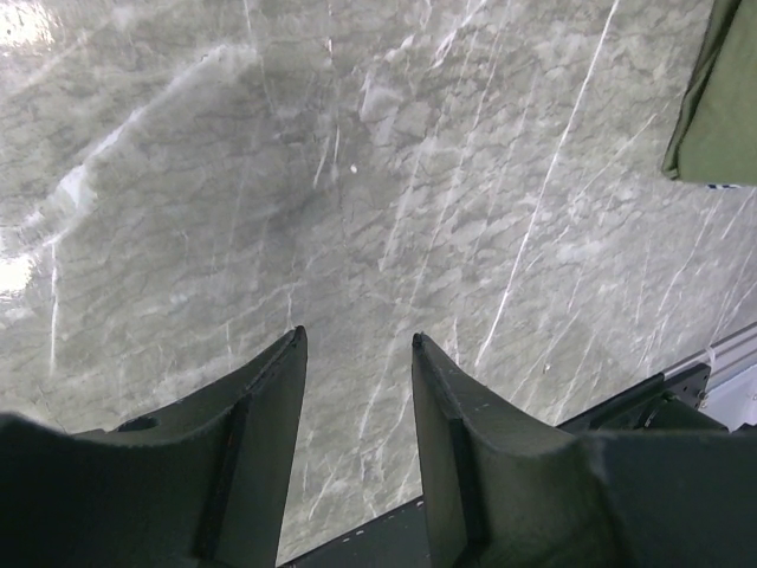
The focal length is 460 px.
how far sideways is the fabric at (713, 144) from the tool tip 253 millimetres to the right
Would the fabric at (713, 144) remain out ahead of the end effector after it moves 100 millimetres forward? Yes
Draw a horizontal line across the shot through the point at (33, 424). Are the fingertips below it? No
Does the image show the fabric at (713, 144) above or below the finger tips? Above
